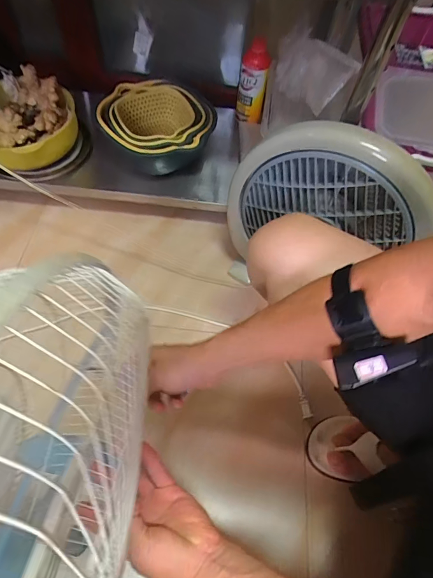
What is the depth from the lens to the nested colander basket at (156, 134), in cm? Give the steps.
Opposite edges: (120, 83), (197, 159)
True span across the view ≈ 24.3 cm
Span in pixels = √((197 - 120)² + (159 - 83)²) = 108 px
Focal length ≈ 360 px
Depth = focal length · true span / span in pixels = 360 · 24.3 / 108 = 81.0 cm
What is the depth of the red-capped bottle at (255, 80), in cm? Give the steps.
Opposite edges: (260, 37), (245, 122)
True span across the view ≈ 20.4 cm
Span in pixels = √((260 - 245)² + (122 - 37)²) = 86 px
Depth = focal length · true span / span in pixels = 360 · 20.4 / 86 = 85.4 cm
